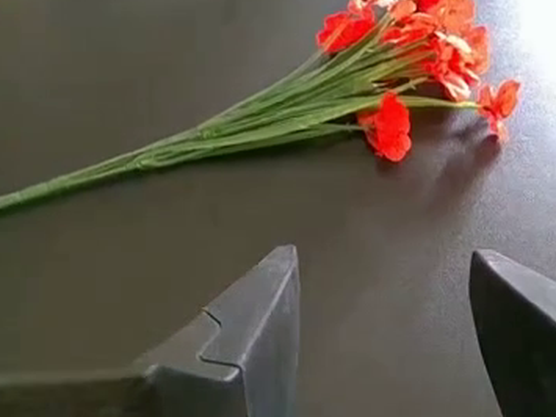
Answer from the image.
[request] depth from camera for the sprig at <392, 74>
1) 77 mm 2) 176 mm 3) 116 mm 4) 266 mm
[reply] 4
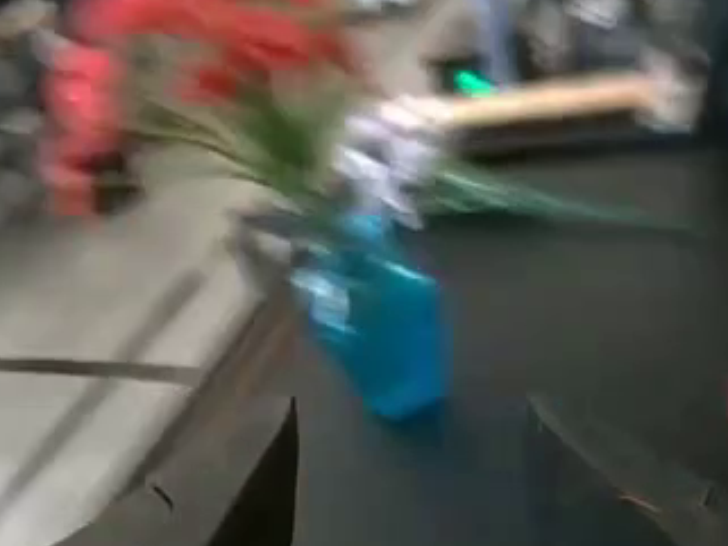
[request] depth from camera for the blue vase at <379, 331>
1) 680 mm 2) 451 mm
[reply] 2
